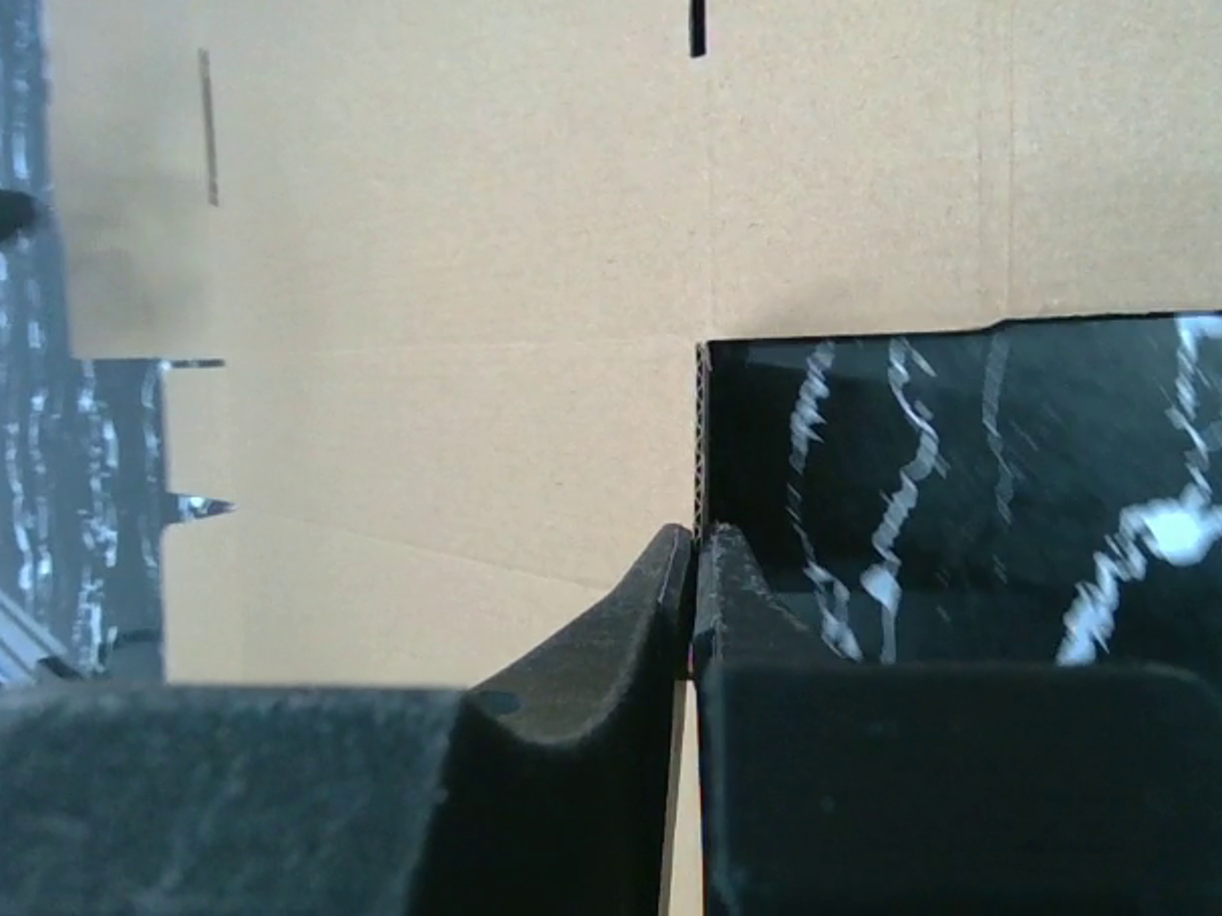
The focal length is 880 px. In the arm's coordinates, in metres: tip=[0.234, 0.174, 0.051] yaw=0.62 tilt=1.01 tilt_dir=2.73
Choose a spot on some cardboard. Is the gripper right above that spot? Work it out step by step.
Cardboard: at (427, 200)
Spot straight below the gripper: (827, 515)
Error right in the picture ≈ -0.136 m
Error up in the picture ≈ 0.083 m
Picture right, in the arm's axes = (cos(yaw), sin(yaw)) = (cos(0.62), sin(0.62)) = (0.814, 0.581)
Picture up, in the arm's axes = (-sin(yaw), cos(yaw)) = (-0.581, 0.814)
Move = error right · picture right + error up · picture up = -0.136 · (0.814, 0.581) + 0.083 · (-0.581, 0.814) = (-0.159, -0.011) m
Goal = tip + move = (0.234, 0.174) + (-0.159, -0.011) = (0.075, 0.163) m
Length of the move = √((-0.159)² + (-0.011)²) = 0.159 m
Lined up (within 0.02 m)? 0.159 ≥ 0.02, so no
